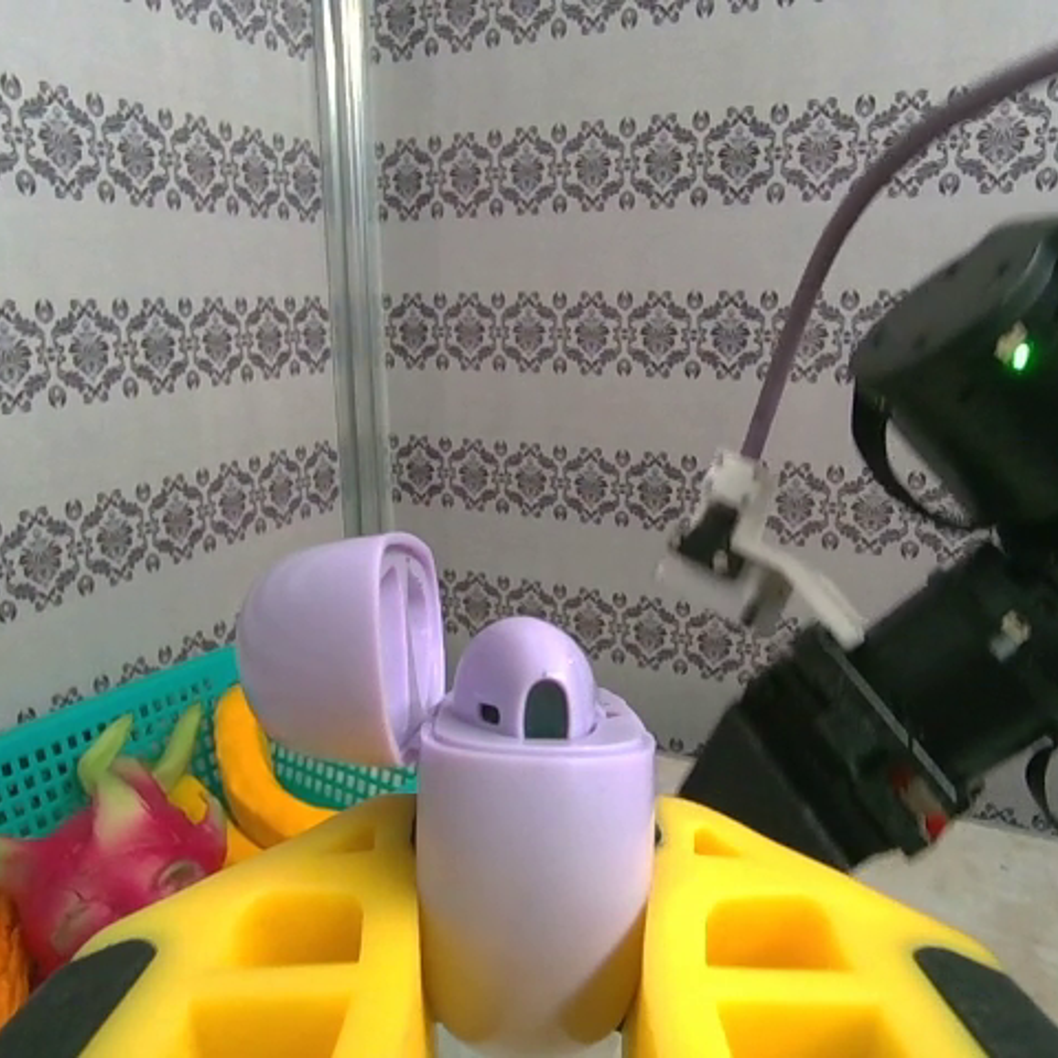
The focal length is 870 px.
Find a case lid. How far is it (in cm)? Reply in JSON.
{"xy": [342, 649], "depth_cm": 7.8}
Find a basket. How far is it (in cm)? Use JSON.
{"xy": [7, 783], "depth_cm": 53.7}
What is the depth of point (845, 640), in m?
0.27
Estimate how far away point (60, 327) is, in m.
0.58
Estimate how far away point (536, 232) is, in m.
0.74
